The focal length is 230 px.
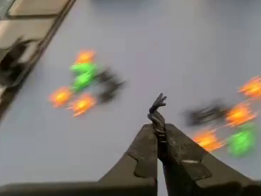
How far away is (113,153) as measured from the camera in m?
0.26

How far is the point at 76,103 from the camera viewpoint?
0.32 m

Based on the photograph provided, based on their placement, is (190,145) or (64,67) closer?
(190,145)

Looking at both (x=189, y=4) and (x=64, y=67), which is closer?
(x=64, y=67)

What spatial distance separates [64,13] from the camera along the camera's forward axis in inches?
18.32

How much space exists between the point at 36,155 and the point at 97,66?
15.3 centimetres

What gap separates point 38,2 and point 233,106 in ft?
7.74

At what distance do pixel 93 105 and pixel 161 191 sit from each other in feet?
0.47

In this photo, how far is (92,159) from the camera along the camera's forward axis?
0.27 m

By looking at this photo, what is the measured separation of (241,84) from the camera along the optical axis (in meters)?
0.28

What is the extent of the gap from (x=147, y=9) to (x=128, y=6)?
4.3 cm

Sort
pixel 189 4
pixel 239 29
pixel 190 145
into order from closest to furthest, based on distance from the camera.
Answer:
pixel 190 145
pixel 239 29
pixel 189 4

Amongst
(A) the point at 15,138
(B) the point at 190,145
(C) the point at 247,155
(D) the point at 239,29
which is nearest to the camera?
(B) the point at 190,145

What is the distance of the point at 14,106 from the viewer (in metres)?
0.34

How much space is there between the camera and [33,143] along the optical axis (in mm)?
295

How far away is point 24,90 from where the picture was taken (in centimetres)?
35.7

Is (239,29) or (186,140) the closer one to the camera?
(186,140)

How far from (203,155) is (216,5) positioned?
1.233 feet

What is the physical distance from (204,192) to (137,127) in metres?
0.23

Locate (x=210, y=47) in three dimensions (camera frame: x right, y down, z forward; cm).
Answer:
(11.6, -7.3, 33.0)

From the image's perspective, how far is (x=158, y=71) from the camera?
0.32m

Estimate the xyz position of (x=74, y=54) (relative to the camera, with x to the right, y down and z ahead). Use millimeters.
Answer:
(-93, -71, 384)

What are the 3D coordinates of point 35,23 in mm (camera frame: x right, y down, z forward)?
(-784, -616, 1923)
